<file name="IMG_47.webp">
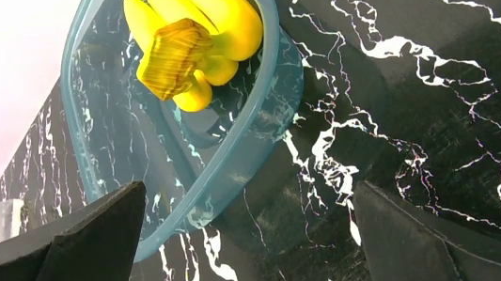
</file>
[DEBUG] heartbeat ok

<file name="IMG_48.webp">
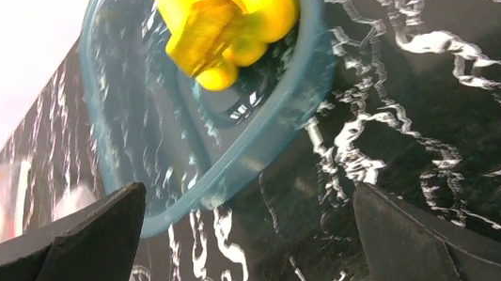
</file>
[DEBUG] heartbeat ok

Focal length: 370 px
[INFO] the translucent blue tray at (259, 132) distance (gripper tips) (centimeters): 7.3
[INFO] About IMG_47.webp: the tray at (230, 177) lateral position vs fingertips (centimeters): 1.4 to the left
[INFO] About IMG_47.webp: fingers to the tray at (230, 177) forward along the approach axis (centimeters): 6.8
